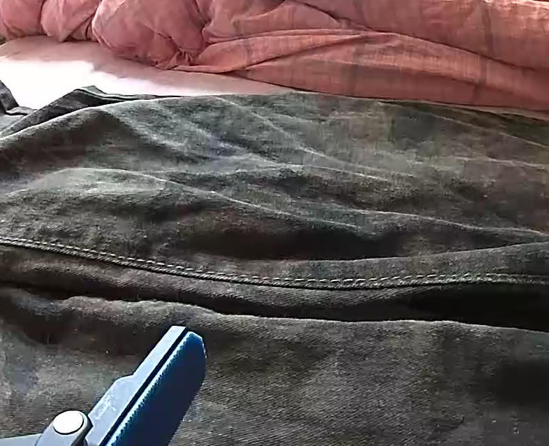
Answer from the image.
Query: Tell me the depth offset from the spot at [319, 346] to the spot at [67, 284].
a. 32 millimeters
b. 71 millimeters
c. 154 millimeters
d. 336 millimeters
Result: a.
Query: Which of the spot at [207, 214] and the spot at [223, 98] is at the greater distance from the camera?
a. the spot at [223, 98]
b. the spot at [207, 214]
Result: a.
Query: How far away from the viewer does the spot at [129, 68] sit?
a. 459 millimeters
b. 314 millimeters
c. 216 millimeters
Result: a.
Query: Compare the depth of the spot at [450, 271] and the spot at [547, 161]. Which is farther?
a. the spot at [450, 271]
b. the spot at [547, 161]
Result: b.
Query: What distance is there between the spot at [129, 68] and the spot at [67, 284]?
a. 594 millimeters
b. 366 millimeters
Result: b.
